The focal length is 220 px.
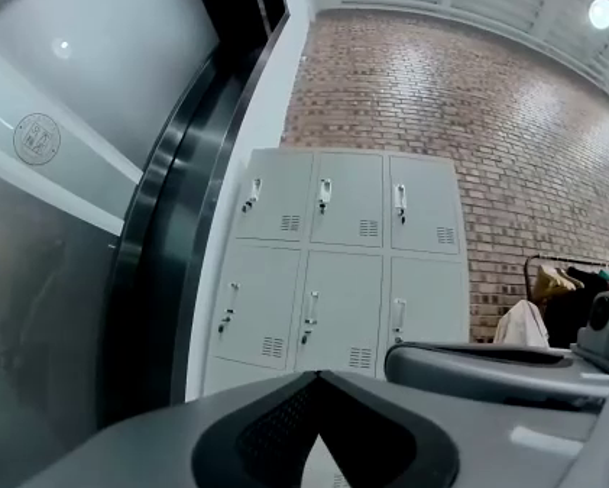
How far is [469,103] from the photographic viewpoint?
1.49 metres

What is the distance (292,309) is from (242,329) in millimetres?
196

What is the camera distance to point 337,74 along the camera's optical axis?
1.77m

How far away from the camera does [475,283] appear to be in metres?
1.02

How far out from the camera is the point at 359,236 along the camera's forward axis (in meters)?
0.77

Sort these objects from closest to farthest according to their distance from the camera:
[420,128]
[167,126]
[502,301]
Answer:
[167,126]
[502,301]
[420,128]

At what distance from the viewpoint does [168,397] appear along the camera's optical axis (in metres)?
0.51

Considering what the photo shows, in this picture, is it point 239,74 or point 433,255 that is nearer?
point 433,255

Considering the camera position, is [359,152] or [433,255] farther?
[359,152]

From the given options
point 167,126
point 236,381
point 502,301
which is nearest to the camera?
point 236,381

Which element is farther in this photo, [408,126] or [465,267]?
[408,126]

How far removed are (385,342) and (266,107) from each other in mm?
1366

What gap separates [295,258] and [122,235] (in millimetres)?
593

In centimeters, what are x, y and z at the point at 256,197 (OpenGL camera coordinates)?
(-19.6, 19.3, -89.3)

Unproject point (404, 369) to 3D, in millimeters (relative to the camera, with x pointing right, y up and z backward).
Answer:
(41, -51, -75)

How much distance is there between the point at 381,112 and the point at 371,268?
1.42 metres

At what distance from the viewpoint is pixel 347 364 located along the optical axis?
2.045ft

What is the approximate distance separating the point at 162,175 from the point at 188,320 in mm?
556

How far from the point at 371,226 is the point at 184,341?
73.8 centimetres

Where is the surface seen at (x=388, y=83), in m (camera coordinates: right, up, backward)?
(0.715, 1.435, -1.655)

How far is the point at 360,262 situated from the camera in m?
0.74

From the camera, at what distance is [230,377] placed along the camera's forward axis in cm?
65.7

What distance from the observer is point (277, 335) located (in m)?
0.69
